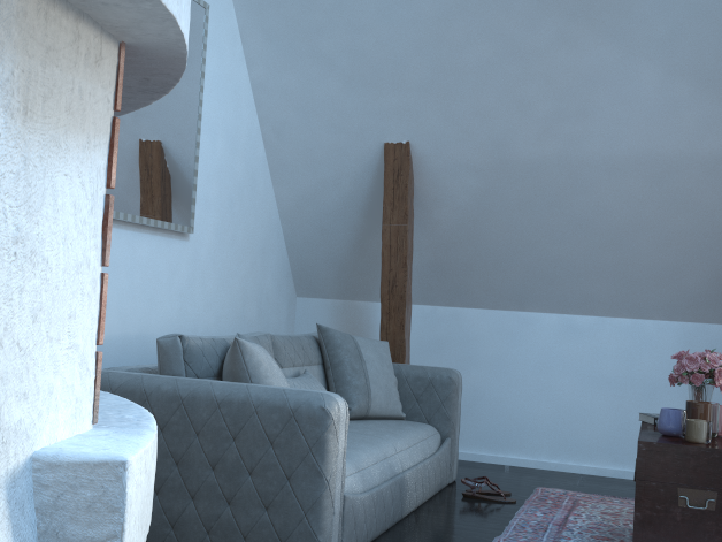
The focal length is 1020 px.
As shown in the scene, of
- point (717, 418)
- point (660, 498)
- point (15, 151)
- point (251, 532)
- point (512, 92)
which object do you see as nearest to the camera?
point (15, 151)

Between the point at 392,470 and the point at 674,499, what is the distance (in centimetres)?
116

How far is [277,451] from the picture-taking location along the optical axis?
11.2 ft

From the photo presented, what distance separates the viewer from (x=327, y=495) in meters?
3.40

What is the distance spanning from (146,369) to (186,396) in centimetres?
55

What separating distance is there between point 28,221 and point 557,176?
454 cm

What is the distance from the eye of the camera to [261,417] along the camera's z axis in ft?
11.3

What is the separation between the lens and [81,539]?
1549 millimetres

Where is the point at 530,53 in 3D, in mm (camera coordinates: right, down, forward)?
(874, -1124, 5329)

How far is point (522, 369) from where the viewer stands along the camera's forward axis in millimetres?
6386

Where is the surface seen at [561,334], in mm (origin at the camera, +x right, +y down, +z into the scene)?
(1222, 386, 6333)

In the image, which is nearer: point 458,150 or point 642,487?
point 642,487

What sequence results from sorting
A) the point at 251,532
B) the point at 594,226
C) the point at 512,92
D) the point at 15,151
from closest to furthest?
1. the point at 15,151
2. the point at 251,532
3. the point at 512,92
4. the point at 594,226

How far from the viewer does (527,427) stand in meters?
6.36

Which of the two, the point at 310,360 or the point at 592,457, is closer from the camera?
the point at 310,360

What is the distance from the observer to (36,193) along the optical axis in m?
1.54

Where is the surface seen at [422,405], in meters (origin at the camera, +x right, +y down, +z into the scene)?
(0.33, 0.72, 5.49)

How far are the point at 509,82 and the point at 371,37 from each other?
30.5 inches

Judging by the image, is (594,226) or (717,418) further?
(594,226)

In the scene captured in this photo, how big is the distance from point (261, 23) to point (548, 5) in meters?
1.56

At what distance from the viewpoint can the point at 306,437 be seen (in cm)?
339

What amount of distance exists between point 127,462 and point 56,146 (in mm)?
512

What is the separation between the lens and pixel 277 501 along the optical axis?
11.1 ft
